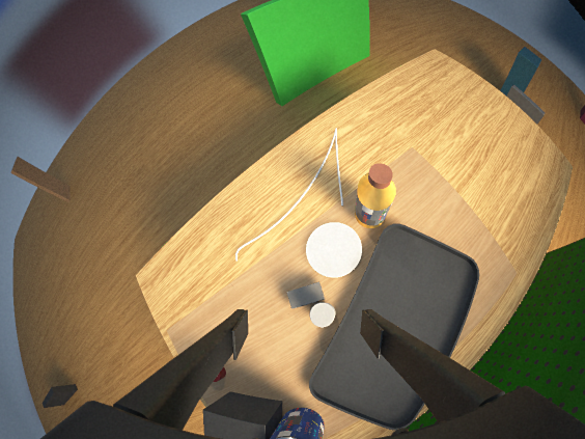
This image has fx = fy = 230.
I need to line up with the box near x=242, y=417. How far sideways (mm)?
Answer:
From here, 78 millimeters left.
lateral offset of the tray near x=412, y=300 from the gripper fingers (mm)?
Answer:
My estimate is 184 millimeters right.
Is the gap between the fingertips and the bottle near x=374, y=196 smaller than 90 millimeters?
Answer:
no
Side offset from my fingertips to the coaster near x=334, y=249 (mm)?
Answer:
It's 60 millimeters right.
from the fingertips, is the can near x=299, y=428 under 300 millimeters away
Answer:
yes
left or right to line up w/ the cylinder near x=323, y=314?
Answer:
Right for the cylinder near x=323, y=314.
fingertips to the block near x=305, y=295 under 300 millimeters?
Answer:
yes
